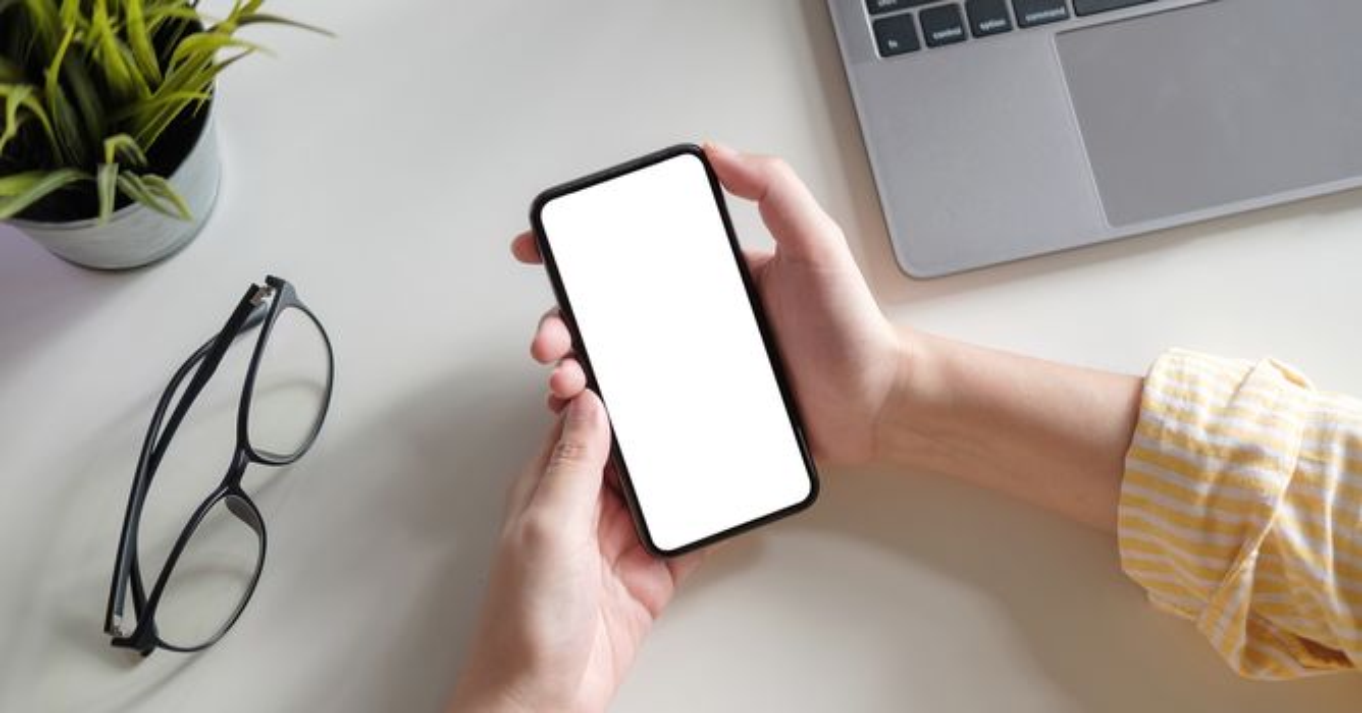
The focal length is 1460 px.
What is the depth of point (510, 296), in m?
0.567
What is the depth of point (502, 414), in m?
0.559
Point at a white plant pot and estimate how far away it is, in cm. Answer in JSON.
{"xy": [139, 221], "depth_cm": 51.9}
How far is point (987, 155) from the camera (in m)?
0.566
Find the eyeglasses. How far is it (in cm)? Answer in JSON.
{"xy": [227, 506], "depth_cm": 54.3}
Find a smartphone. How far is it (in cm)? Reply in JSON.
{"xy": [673, 349], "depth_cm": 54.1}
